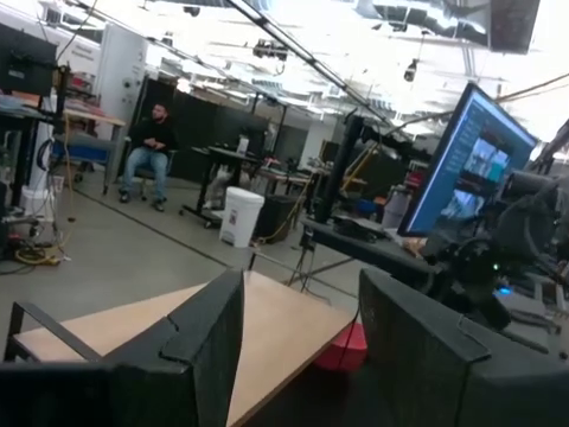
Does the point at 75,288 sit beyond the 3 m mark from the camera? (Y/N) N
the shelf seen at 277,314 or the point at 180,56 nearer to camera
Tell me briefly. the shelf seen at 277,314
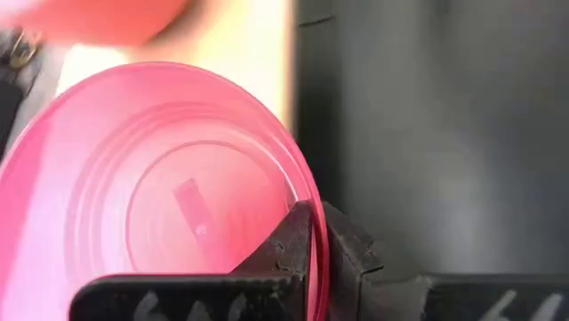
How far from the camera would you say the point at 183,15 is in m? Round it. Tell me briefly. The depth is 0.2 m.
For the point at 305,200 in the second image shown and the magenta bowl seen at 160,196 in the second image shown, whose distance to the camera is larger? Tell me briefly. The magenta bowl seen at 160,196 in the second image shown is further away.
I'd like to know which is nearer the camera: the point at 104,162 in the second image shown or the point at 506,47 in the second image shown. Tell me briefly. The closer one is the point at 104,162 in the second image shown.
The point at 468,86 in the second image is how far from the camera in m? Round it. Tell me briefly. The point at 468,86 in the second image sits about 0.3 m away.
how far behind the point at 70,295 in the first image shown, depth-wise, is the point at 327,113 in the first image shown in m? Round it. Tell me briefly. By about 2.8 m.
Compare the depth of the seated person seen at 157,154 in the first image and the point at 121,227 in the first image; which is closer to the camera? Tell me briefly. The point at 121,227 in the first image, by the look of it.
